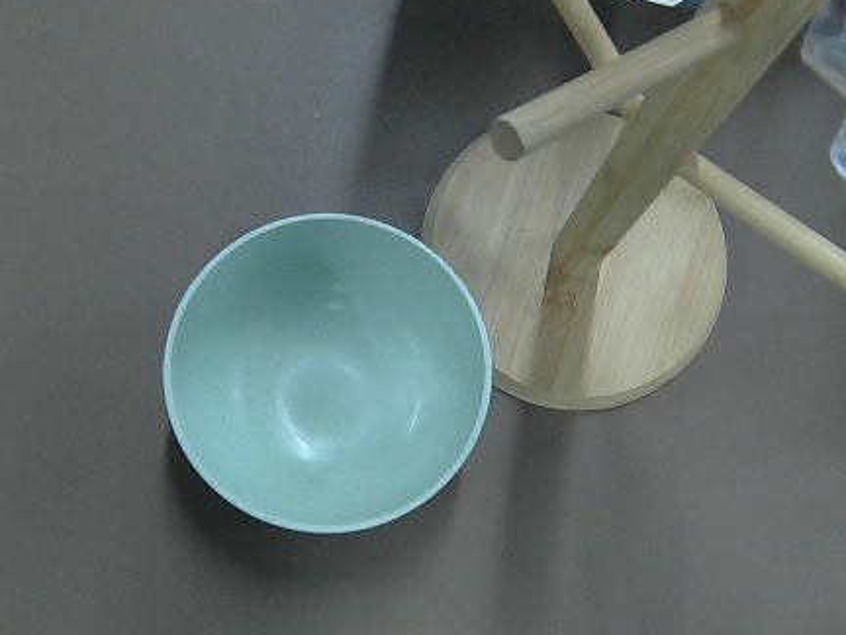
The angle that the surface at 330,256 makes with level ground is 56°.
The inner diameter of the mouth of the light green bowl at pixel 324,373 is 12.6 centimetres.
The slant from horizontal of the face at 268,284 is 57°.
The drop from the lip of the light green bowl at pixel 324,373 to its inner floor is 4.8 centimetres.
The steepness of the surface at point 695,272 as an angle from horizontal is 3°.
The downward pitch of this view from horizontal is 75°.
